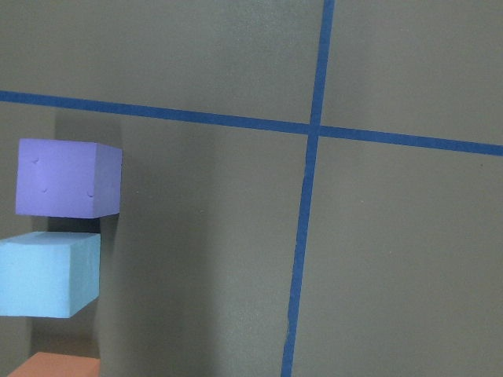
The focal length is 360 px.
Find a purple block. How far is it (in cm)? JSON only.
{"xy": [67, 178], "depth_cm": 28.8}
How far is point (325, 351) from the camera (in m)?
0.354
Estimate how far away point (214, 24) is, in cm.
34.8
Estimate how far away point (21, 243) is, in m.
0.284
